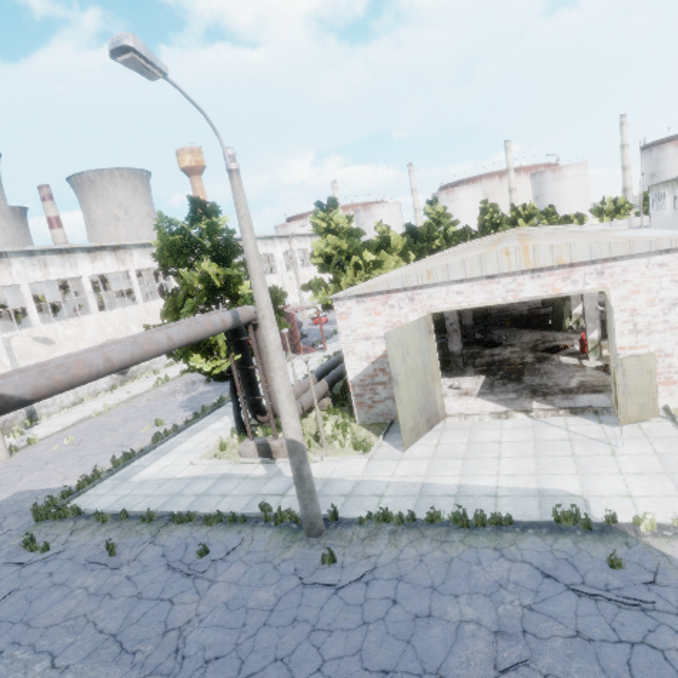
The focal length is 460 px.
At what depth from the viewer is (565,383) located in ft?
56.1

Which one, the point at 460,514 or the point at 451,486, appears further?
the point at 451,486

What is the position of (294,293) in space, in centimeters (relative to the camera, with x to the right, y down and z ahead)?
(-548, -585, 5947)

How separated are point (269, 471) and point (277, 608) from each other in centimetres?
632

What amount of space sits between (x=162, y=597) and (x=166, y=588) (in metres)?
0.26

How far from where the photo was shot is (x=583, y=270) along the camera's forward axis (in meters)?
13.6

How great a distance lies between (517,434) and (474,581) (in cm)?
648

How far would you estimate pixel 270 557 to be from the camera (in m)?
10.7

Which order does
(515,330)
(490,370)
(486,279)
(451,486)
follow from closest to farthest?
1. (451,486)
2. (486,279)
3. (490,370)
4. (515,330)

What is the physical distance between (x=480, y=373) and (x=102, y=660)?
16457 mm

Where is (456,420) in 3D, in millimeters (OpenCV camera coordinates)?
(4222, 2917, 16018)

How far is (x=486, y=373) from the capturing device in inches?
798

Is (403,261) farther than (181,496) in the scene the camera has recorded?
Yes

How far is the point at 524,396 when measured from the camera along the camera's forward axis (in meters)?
16.7

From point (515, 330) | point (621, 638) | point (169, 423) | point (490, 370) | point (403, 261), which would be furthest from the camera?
point (403, 261)

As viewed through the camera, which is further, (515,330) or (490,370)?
(515,330)

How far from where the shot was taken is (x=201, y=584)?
10340 millimetres

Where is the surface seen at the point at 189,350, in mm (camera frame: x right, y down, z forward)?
(-5443, 429, 17362)

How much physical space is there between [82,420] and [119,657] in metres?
20.7

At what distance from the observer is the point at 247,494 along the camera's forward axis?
14.0 metres

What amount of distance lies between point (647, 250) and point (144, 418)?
23.4 metres

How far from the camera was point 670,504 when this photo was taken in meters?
9.32

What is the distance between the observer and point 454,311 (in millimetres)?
20735
